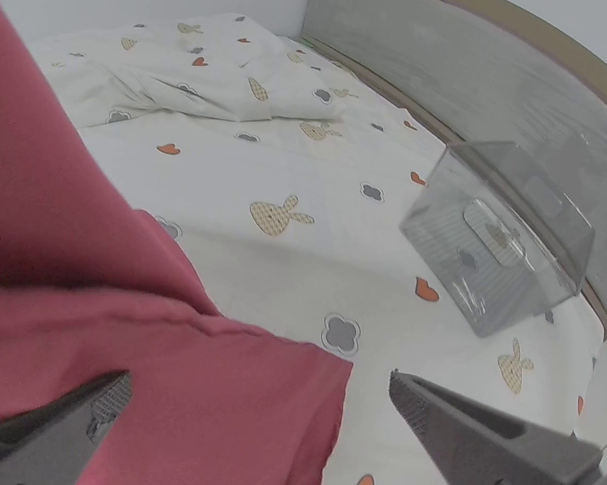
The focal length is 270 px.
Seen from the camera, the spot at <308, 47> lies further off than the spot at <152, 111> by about 0.546 m.
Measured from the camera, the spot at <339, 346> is 0.282 m away.
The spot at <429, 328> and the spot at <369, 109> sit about 0.592 m from each other.
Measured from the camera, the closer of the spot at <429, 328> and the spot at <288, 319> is the spot at <288, 319>.
